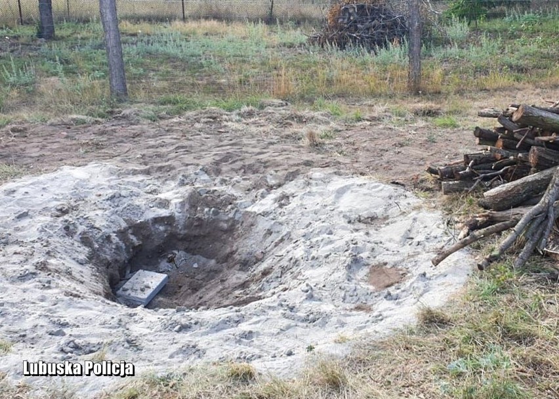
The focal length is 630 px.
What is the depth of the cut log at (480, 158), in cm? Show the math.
Edges: (463, 160), (494, 156)
True size ~ 29.2 cm
Size in the image = sqrt((494 - 463)**2 + (160 - 156)**2) = 31 px
Distance from the camera = focal length * true size / size in the image = 630 * 29.2 / 31 = 593.4 cm
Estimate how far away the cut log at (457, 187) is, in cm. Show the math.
Edges: (441, 185), (473, 184)
True size ~ 29.7 cm
Size in the image = sqrt((473 - 441)**2 + (185 - 184)**2) = 32 px
Distance from the camera = focal length * true size / size in the image = 630 * 29.7 / 32 = 584.7 cm
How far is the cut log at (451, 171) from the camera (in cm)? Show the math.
Edges: (437, 171), (466, 167)
True size ~ 27.5 cm
Size in the image = sqrt((466 - 437)**2 + (171 - 167)**2) = 29 px
Distance from the camera = focal length * true size / size in the image = 630 * 27.5 / 29 = 597.4 cm
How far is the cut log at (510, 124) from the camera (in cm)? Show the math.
Edges: (498, 116), (517, 131)
True size ~ 20.0 cm
Size in the image = sqrt((517 - 498)**2 + (131 - 116)**2) = 24 px
Distance from the camera = focal length * true size / size in the image = 630 * 20.0 / 24 = 525.0 cm
